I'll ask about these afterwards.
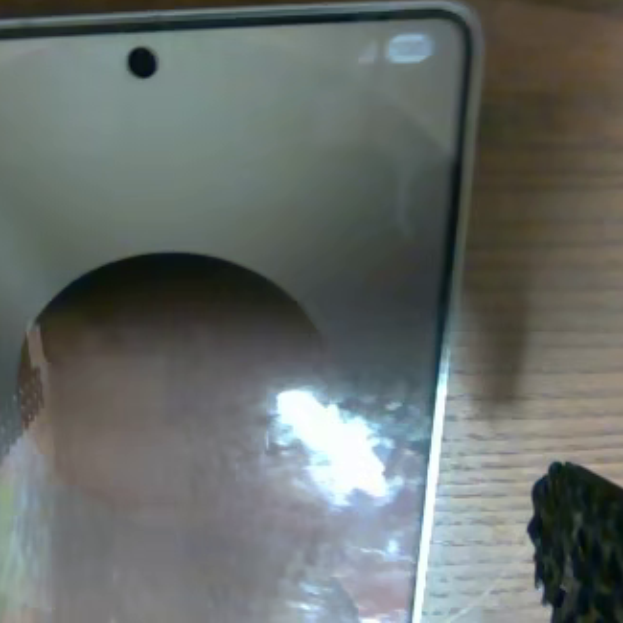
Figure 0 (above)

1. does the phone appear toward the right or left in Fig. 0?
Left
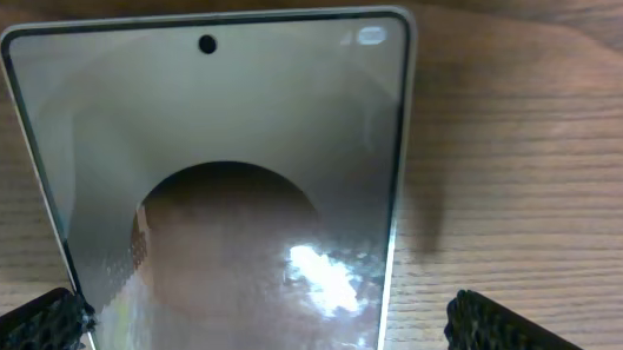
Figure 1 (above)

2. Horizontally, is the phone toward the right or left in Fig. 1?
Left
